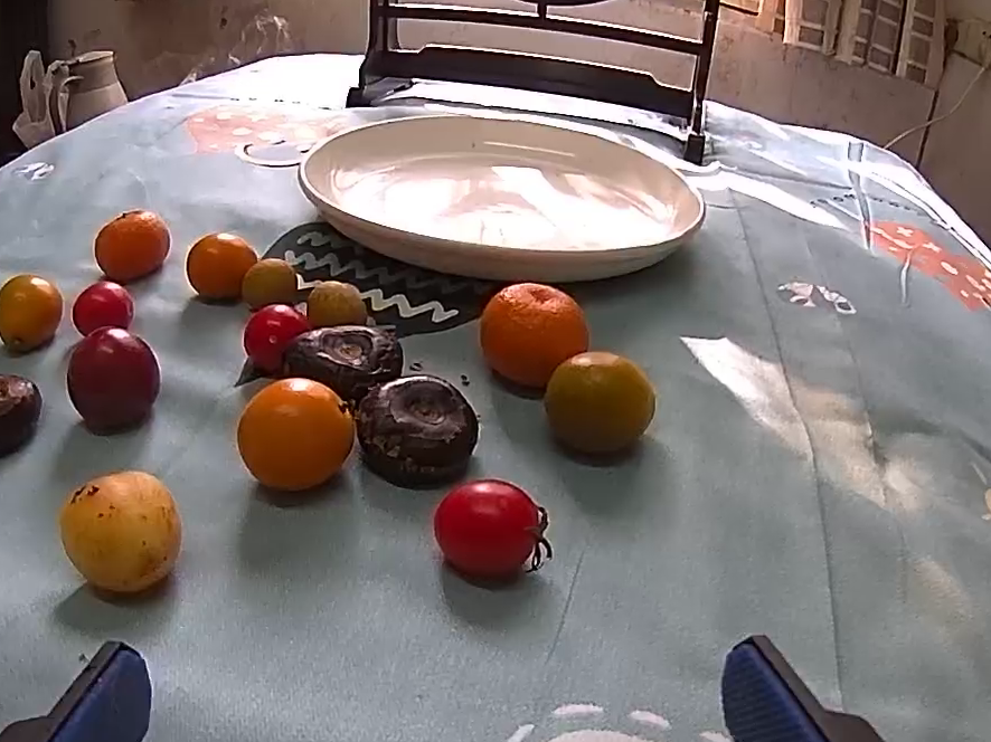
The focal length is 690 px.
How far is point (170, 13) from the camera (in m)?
1.265
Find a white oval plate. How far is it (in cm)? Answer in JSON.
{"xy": [494, 197], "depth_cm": 44.0}
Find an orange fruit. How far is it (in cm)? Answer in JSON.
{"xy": [532, 327], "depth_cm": 27.1}
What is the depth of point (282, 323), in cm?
27.8
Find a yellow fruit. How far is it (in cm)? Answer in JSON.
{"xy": [115, 524], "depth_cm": 18.3}
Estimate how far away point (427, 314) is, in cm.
33.4
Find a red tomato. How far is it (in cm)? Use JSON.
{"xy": [489, 524], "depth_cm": 19.9}
